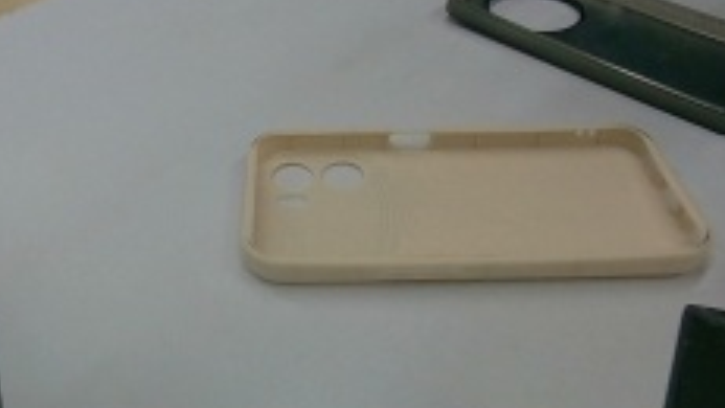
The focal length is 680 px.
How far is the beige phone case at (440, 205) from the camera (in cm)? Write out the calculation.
True span ≈ 17.4 cm
Endpoints: (245, 208), (691, 202)
Apparent span = √((691 - 245)² + (208 - 202)²) = 446 px
Depth = focal length · true span / apparent span = 680 · 17.4 / 446 = 26.5 cm
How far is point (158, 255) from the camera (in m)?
0.262
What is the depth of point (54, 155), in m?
0.309
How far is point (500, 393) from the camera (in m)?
0.215
